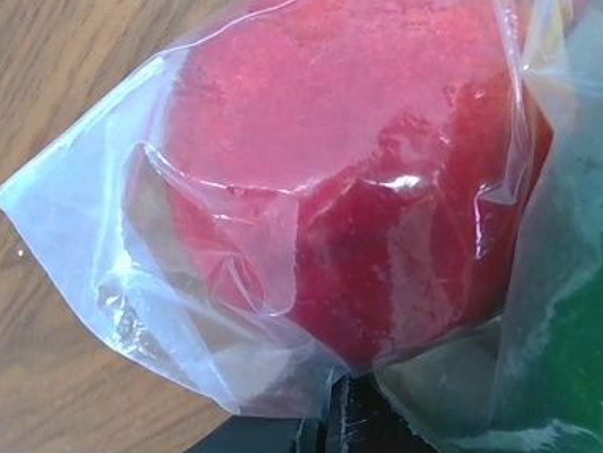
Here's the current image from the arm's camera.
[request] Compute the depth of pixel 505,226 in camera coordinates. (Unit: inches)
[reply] 4.5 inches
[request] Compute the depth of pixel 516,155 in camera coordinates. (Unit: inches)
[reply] 4.4 inches
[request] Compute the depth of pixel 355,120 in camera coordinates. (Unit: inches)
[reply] 4.1 inches
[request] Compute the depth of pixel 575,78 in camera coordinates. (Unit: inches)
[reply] 4.5 inches
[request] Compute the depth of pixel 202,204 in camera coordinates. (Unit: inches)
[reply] 4.3 inches
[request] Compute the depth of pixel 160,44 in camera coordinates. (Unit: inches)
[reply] 6.9 inches
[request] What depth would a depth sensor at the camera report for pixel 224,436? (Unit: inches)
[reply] 3.4 inches
